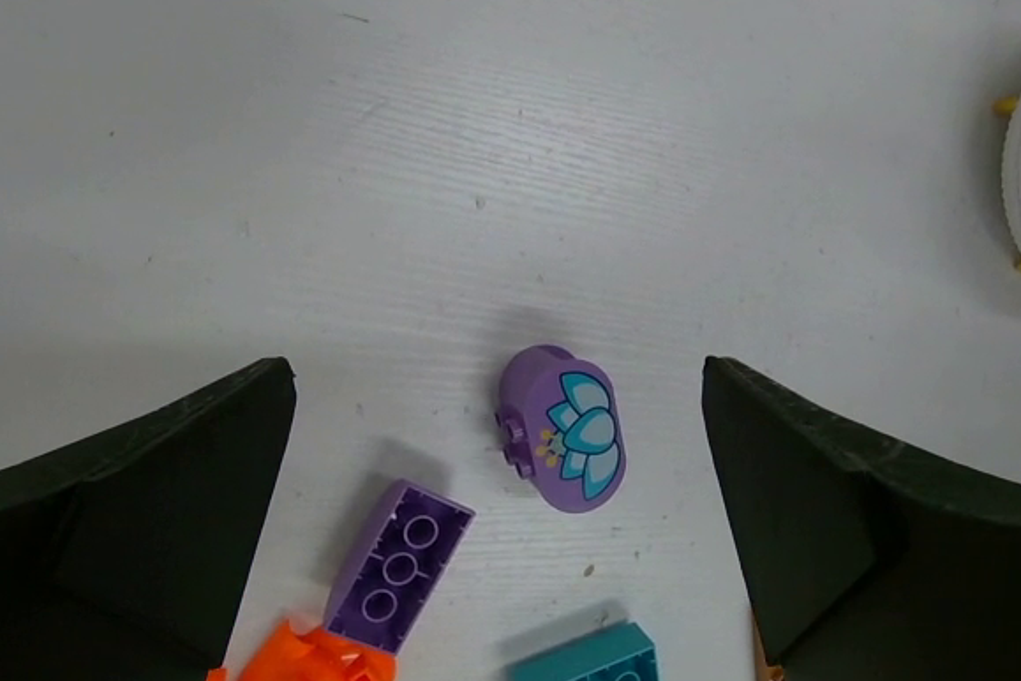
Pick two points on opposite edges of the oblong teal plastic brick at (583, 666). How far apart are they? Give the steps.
Actual size ≈ 6.4 cm
Edge pixels: (512, 666), (656, 666)
Size in the image = 656 − 512 = 144 px
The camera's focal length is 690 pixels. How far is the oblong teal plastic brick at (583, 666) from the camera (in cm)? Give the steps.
Distance from the camera = focal length × actual size / size in the image = 690 × 6.4 / 144 = 30.7 cm
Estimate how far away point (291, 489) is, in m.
0.267
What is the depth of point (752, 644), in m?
0.350
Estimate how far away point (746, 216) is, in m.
0.318
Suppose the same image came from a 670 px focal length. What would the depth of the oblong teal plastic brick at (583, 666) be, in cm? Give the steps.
Distance from the camera = focal length × actual size / size in the image = 670 × 6.4 / 144 = 29.8 cm
